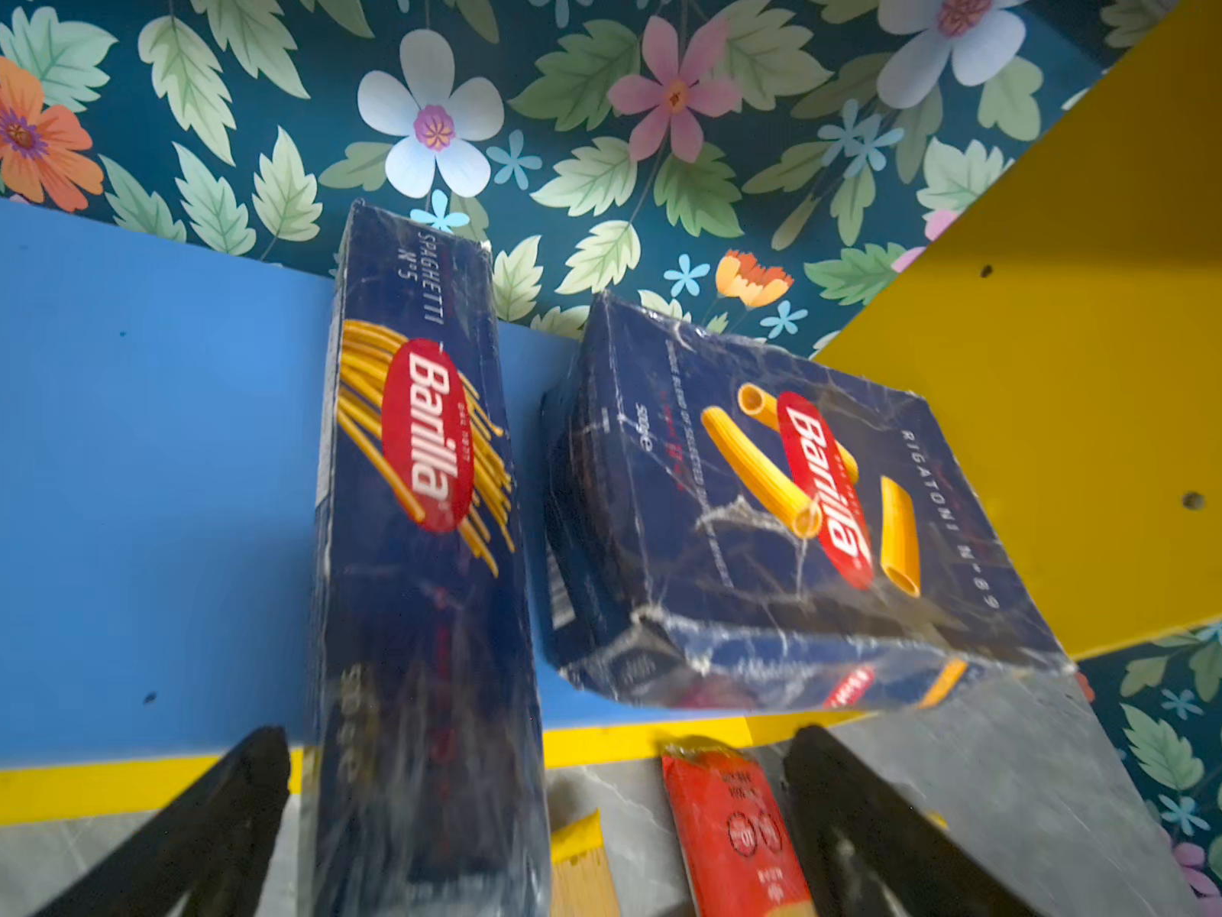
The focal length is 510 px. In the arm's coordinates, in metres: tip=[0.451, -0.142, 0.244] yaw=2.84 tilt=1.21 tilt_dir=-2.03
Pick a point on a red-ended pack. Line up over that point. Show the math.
Red-ended pack: pixel (748, 880)
Spot straight below the gripper: (468, 803)
Offset right in the image ≈ 0.209 m
Offset up in the image ≈ -0.003 m
Image right, in the arm's axes = (cos(yaw), sin(yaw)) = (cos(2.84), sin(2.84)) = (-0.955, 0.297)
Image up, in the arm's axes = (-sin(yaw), cos(yaw)) = (-0.297, -0.955)
Move = offset right × image right + offset up × image up = 0.209 × (-0.955, 0.297) + (-0.003) × (-0.297, -0.955) = (-0.199, 0.065) m
New position = tip + move = (0.451, -0.142) + (-0.199, 0.065) = (0.252, -0.077) m
Length of the move = √((-0.199)² + 0.065²) = 0.209 m
Lined up before moving (within 0.02 m)? 0.209 ≥ 0.02, so no
